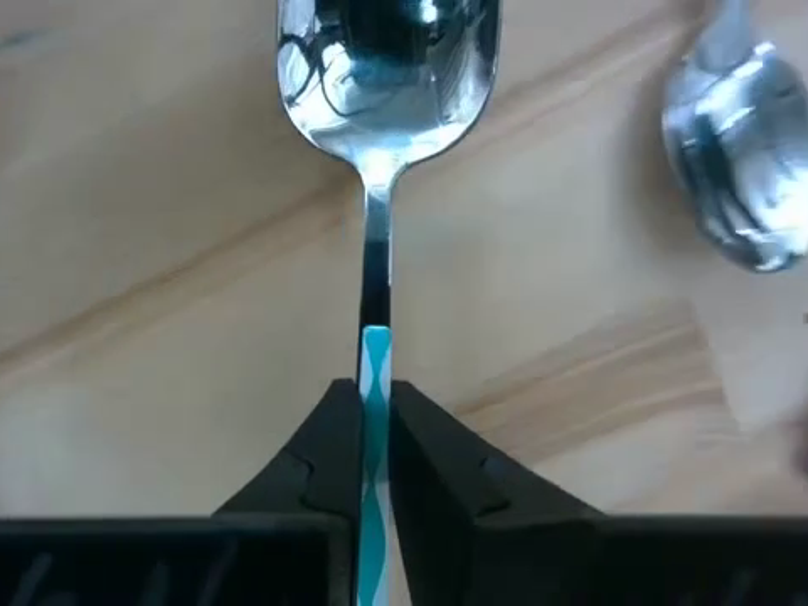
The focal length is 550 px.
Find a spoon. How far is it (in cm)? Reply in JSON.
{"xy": [739, 115], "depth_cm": 10.6}
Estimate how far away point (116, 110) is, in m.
0.11
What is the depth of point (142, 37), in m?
0.11
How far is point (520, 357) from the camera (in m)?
0.12
